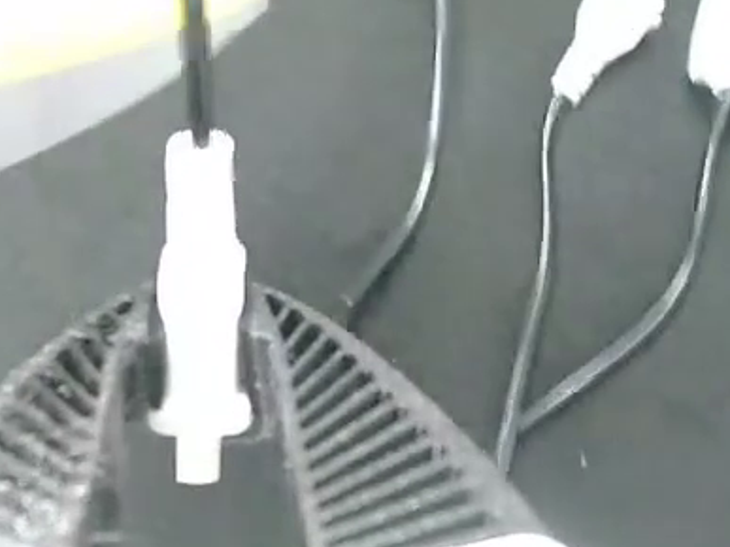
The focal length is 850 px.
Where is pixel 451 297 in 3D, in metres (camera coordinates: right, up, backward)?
(0.026, -0.007, -0.262)

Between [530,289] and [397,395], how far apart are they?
0.538ft

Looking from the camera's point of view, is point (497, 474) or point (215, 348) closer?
point (497, 474)

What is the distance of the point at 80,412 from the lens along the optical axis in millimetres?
101

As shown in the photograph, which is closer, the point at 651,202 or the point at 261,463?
the point at 261,463

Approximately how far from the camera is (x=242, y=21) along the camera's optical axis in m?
0.132

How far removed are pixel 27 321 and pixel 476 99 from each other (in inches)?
6.28

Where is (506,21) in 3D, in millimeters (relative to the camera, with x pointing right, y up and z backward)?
(48, 85, -292)

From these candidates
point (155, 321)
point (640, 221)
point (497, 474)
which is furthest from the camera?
point (640, 221)

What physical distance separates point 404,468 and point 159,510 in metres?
0.164

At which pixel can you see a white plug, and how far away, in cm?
(199, 231), 12.6 cm

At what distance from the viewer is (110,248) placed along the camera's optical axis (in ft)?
0.867

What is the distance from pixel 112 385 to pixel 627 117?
219 millimetres

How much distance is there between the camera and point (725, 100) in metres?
0.271

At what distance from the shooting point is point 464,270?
0.265m

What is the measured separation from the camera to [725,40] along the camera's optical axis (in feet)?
0.888

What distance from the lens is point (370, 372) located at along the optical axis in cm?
11.0

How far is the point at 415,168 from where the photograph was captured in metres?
0.275
